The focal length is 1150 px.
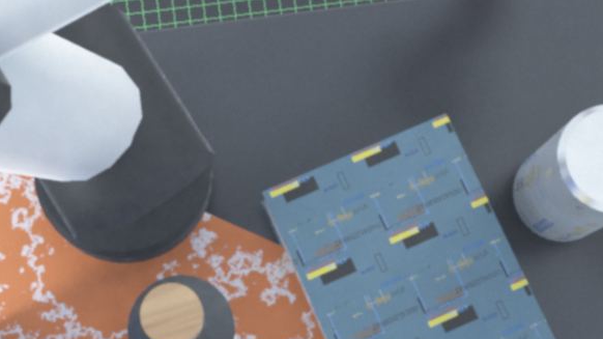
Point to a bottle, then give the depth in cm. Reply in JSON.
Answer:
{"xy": [182, 331], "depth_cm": 54.7}

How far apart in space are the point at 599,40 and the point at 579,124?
0.163 metres

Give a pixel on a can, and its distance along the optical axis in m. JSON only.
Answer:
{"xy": [591, 173], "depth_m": 0.688}

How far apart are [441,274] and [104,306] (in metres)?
0.227

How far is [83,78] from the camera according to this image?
1.720ft

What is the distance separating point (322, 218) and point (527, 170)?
0.455 ft

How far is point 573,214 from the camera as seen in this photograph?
0.717 meters

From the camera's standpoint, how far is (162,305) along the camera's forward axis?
549mm

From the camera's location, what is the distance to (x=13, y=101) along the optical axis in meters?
0.449

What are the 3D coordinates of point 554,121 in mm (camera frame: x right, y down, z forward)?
(178, -33, 821)

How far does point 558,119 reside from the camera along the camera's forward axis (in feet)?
2.696

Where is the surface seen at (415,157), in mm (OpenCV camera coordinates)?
(76, -8, 774)

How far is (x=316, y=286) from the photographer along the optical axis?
0.752 m

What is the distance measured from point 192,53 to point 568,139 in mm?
275

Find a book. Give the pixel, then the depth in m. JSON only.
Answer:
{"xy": [417, 291], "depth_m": 0.755}

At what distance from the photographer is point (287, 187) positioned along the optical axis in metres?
0.765

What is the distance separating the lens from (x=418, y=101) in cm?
81.9
